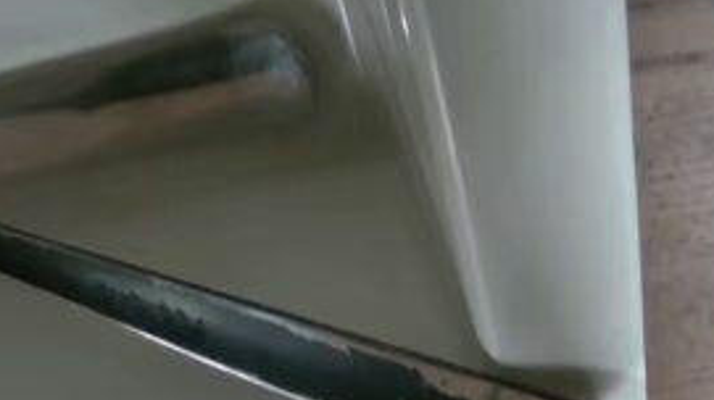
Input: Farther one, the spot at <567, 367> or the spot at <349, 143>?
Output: spot at <349, 143>
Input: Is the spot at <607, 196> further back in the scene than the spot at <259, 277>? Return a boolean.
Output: false
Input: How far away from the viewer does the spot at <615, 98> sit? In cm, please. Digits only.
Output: 7.9
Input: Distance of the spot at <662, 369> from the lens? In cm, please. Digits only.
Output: 17.1
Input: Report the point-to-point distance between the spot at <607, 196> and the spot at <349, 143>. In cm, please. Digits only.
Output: 5.1
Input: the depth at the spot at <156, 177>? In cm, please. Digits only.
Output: 13.5
